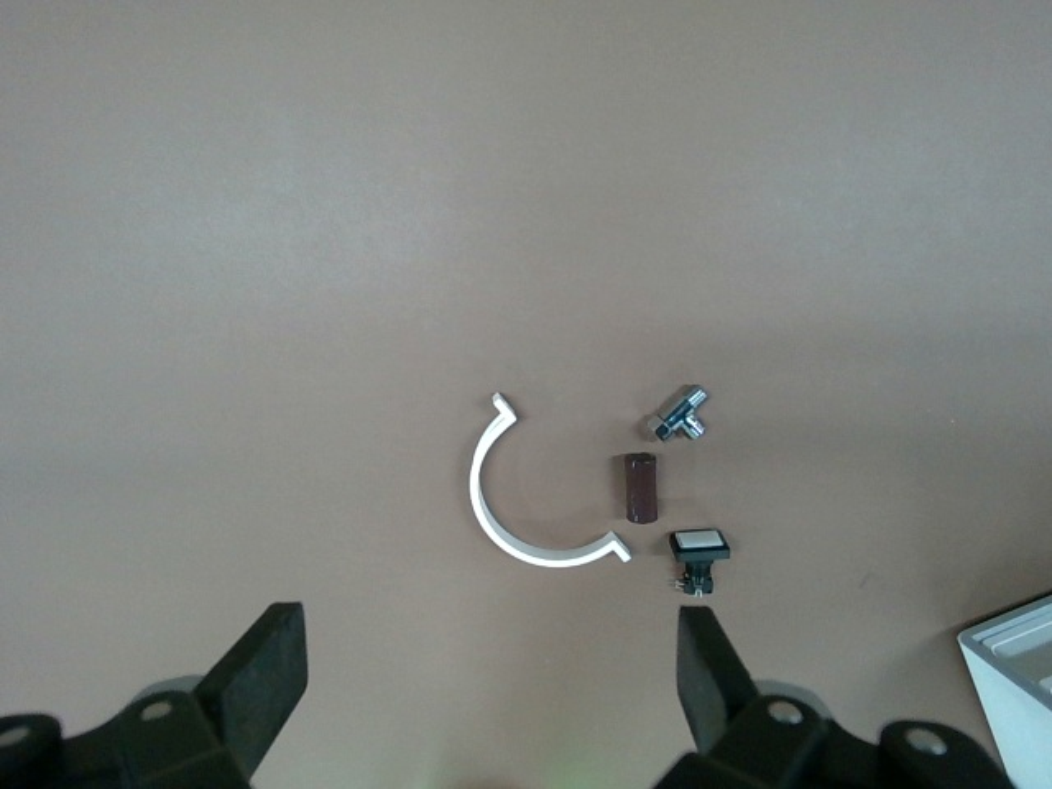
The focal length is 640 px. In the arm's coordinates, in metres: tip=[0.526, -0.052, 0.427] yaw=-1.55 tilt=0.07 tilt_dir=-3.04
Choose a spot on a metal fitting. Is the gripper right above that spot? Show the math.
Metal fitting: at (678, 418)
Spot straight below the gripper: (517, 395)
Error right in the image ≈ 0.146 m
Error up in the image ≈ -0.021 m
Image right, in the arm's axes = (cos(yaw), sin(yaw)) = (cos(-1.55), sin(-1.55)) = (0.021, -1.000)
Image up, in the arm's axes = (-sin(yaw), cos(yaw)) = (1.000, 0.021)
Move = error right * image right + error up * image up = 0.146 * (0.021, -1.000) + (-0.021) * (1.000, 0.021) = (-0.018, -0.146) m
Goal = tip + move = (0.526, -0.052) + (-0.018, -0.146) = (0.508, -0.198) m
Length of the move = sqrt((-0.018)^2 + (-0.146)^2) = 0.147 m
Lined up (within 0.02 m)? 0.147 >= 0.02, so no
